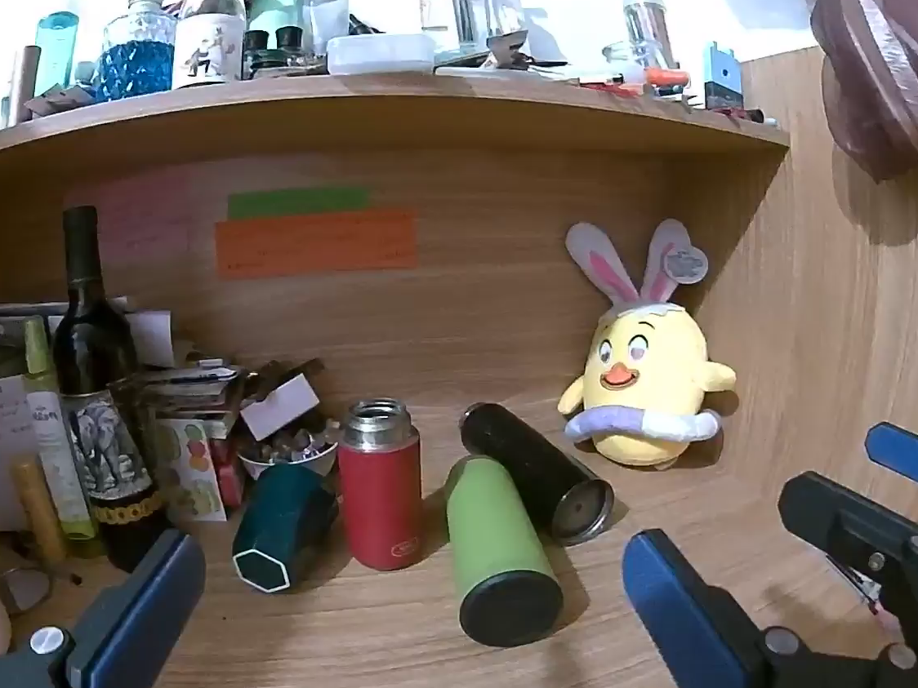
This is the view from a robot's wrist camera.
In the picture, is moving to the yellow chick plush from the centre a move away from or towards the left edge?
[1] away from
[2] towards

1

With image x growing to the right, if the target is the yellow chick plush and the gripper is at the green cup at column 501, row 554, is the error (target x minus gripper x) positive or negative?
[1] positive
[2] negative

1

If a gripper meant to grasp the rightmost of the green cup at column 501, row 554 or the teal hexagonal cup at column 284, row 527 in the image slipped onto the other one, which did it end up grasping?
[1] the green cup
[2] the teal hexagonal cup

2

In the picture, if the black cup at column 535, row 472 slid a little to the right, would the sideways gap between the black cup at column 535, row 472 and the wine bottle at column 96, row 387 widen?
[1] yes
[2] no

1

